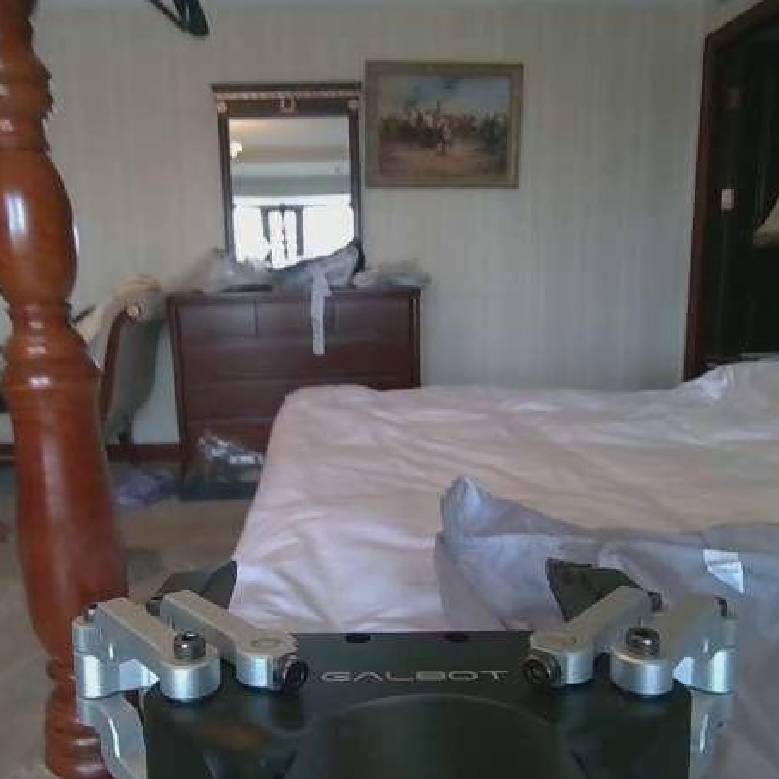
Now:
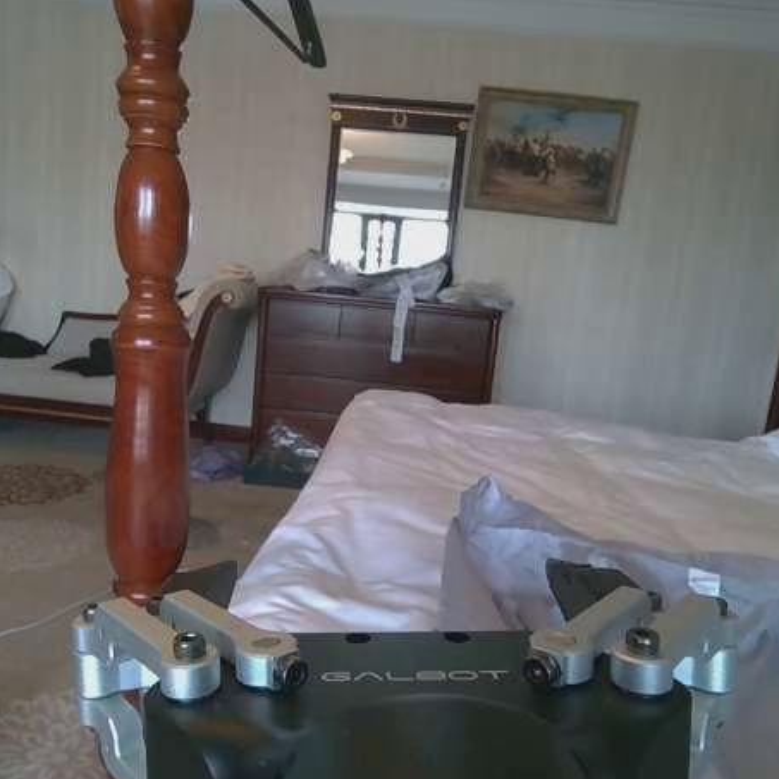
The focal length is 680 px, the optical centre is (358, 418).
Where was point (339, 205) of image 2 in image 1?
[238, 200]
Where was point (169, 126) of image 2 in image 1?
[30, 117]
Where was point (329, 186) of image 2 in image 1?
[224, 182]
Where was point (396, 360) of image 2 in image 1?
[319, 352]
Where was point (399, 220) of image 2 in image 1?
[300, 209]
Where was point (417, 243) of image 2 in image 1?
[321, 230]
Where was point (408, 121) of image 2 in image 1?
[296, 105]
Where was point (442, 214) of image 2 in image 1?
[344, 197]
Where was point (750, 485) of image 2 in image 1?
[704, 434]
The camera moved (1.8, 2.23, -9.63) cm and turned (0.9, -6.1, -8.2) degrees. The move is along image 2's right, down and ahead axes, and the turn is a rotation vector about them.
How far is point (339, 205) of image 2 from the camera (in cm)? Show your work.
Match in image 1: (238, 200)
Lens distortion: small
With the camera's turn undone = (238, 200) rotated by (-0.9, 6.1, 8.2) degrees = (343, 204)
Parallax in x = 343 - 339 = 4 px, too small to triangulate
Depth: about 363.2 cm
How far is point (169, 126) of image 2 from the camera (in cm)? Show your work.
Match in image 1: (30, 117)
Lens distortion: small
With the camera's turn undone = (30, 117) rotated by (-0.9, 6.1, 8.2) degrees = (159, 105)
Parallax in y = 105 - 126 = -21 px
Pixels from centre = 105 - 418 = -313 px
Depth = (focal length * move down - pixels from centre * move ahead) / parallax = (680 * 2.23 - (-313) * (-9.63)) / (-21) = (1516.4 - 3014.19) / (-21) = -1497.79 / (-21) = 71.3 cm
